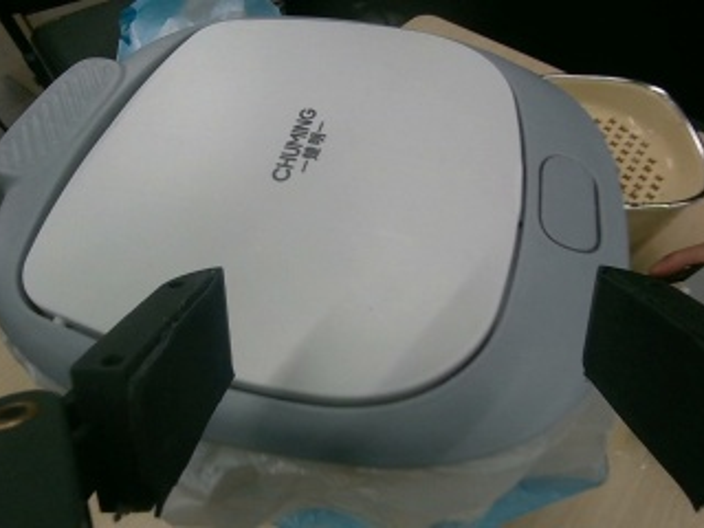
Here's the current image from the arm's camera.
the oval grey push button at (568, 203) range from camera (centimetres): 16
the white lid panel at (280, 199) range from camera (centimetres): 16
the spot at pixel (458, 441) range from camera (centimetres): 12
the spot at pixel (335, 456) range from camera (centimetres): 12
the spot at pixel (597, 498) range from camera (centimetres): 33
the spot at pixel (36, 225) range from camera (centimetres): 15
